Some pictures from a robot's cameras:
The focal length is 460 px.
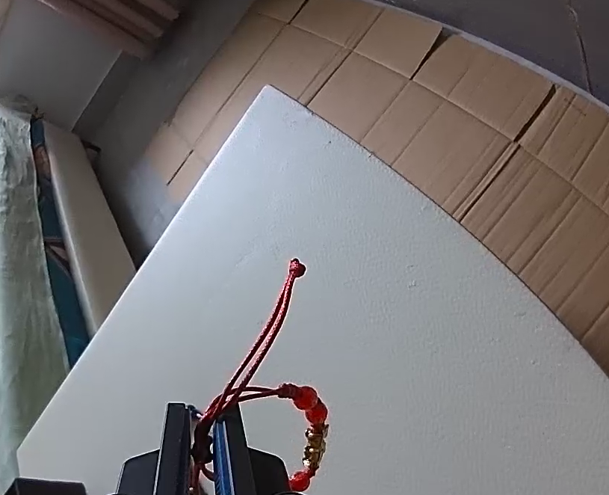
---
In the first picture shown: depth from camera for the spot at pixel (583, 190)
55.5 centimeters.
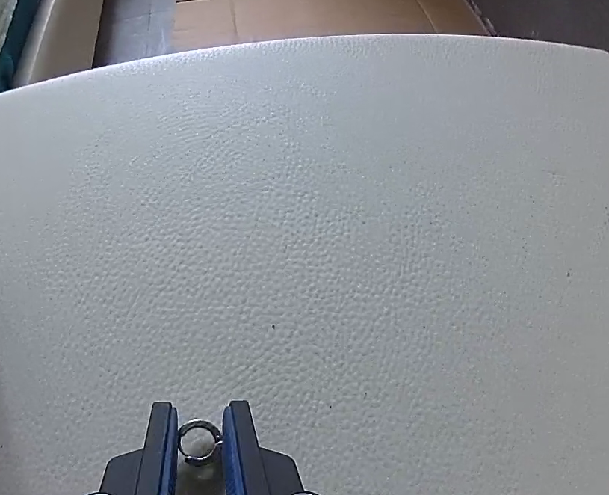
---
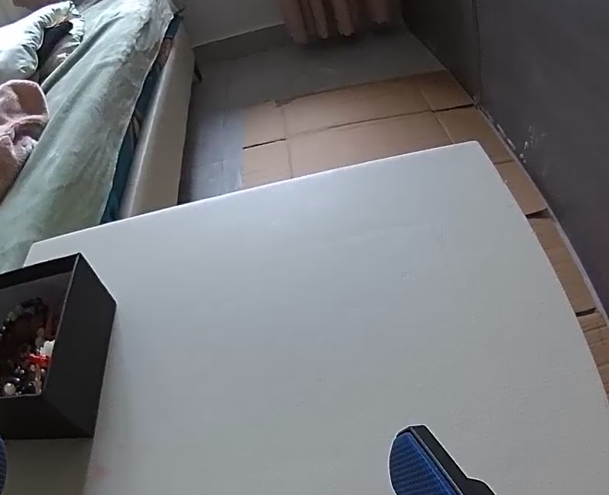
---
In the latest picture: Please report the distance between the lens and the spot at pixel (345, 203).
35.8 centimeters.
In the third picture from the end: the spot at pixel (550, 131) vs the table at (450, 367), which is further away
The spot at pixel (550, 131).
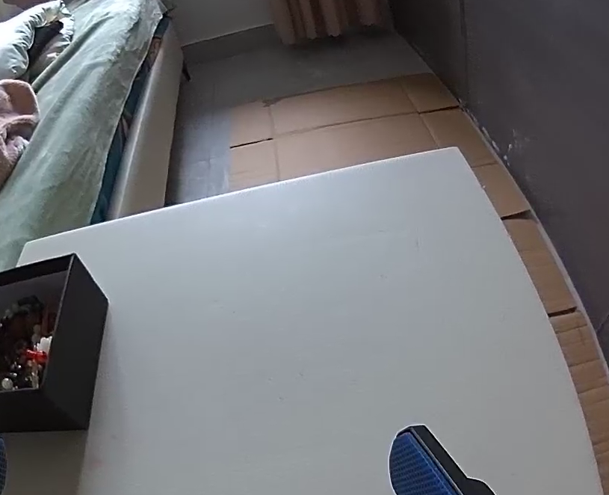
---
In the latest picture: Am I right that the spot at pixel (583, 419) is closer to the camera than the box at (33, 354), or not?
Yep.
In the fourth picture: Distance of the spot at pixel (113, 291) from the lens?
34.9 centimeters.
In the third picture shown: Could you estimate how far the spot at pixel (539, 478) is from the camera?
19.1 centimeters.
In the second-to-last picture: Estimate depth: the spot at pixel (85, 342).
27.2 centimeters.
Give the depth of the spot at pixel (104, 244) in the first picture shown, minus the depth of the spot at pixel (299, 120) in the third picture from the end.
78.1 centimeters.
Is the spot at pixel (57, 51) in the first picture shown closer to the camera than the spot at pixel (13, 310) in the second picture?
Nope.
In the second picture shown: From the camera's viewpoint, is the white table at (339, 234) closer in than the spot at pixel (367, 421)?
Nope.
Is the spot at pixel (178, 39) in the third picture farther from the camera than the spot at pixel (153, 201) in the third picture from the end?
Yep.
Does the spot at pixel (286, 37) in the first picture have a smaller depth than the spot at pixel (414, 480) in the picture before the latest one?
Nope.
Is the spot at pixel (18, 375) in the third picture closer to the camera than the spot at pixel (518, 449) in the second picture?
Nope.
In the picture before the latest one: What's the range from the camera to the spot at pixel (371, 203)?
35.3 centimeters.
